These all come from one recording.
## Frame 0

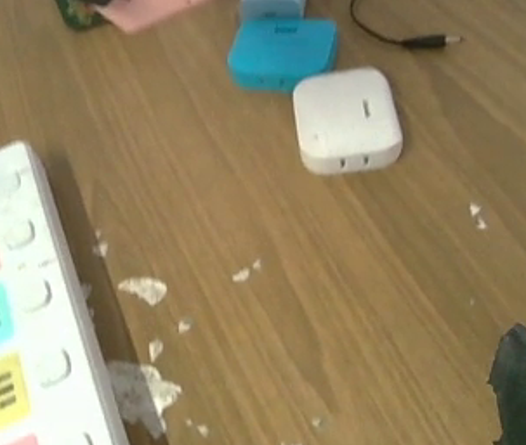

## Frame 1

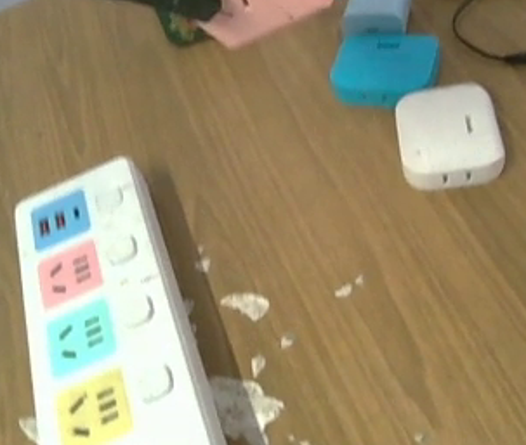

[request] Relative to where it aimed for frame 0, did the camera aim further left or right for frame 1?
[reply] Left.
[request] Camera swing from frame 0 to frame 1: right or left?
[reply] Left.
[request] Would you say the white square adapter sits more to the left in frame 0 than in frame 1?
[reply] Yes.
